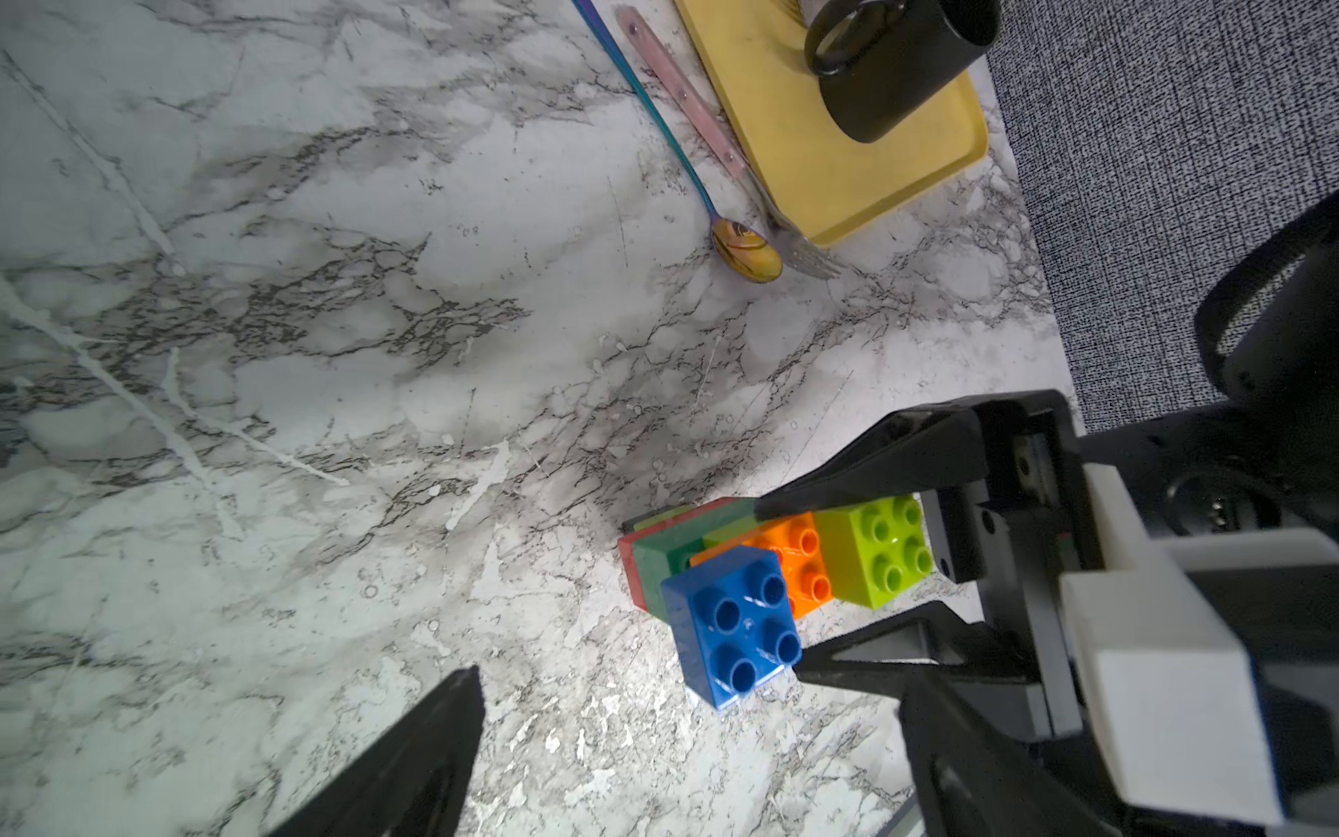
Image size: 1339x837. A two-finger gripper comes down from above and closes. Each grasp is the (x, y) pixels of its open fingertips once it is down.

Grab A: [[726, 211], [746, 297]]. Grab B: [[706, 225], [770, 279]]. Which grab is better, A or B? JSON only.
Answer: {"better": "A", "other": "slips"}

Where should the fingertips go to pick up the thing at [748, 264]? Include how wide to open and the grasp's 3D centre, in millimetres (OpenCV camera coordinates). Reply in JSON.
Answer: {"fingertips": [[734, 296], [751, 219]], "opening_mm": 56, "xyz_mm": [40, -106, 311]}

